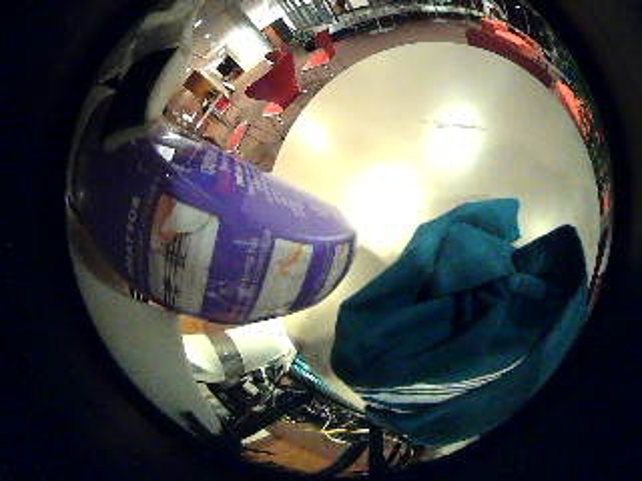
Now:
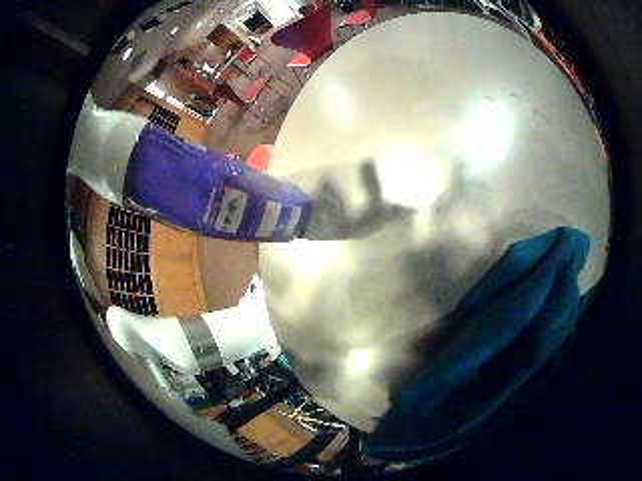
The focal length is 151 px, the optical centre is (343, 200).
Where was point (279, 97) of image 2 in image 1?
[258, 143]
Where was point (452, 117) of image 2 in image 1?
[375, 158]
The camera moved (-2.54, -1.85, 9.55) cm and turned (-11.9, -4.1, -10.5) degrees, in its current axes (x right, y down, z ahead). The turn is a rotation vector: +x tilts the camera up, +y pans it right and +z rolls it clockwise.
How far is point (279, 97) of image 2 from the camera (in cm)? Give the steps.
In image 1: (258, 143)
Lens distortion: too large to triangulate
Depth ≈ 165.7 cm
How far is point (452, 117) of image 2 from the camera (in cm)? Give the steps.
In image 1: (375, 158)
Lens distortion: too large to triangulate
Depth ≈ 11.8 cm
